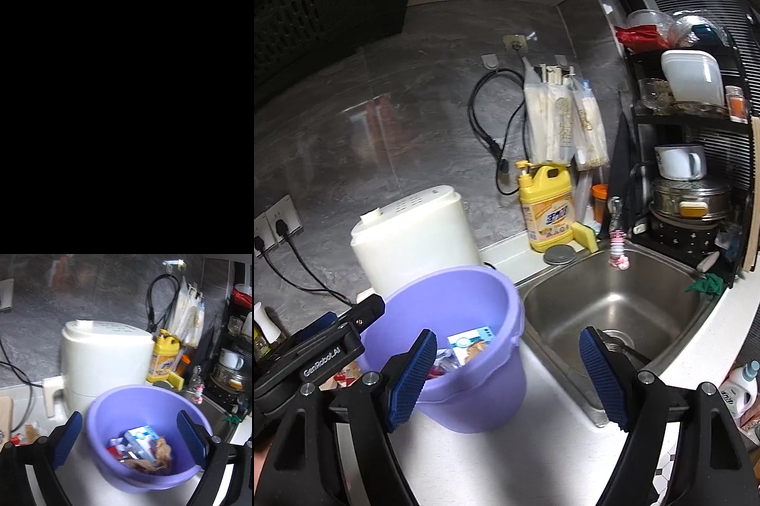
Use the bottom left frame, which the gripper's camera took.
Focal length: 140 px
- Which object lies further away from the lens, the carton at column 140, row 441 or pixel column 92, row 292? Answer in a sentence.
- Of the carton at column 140, row 441 and pixel column 92, row 292, the more distant from the viewpoint is pixel column 92, row 292.
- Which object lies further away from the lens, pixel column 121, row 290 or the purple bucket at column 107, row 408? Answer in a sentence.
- Of pixel column 121, row 290 and the purple bucket at column 107, row 408, the more distant from the viewpoint is pixel column 121, row 290.
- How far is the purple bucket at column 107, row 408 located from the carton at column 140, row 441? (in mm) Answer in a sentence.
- A straight line from the purple bucket at column 107, row 408 to the carton at column 140, row 441 would be 96 mm long.
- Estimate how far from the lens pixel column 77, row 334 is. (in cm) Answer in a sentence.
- Along the camera's viewing axis, pixel column 77, row 334 is 21.2 cm out.
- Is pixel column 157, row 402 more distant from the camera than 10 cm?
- yes
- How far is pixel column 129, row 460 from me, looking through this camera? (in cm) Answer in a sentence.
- The distance from the camera to pixel column 129, row 460 is 20.3 cm.
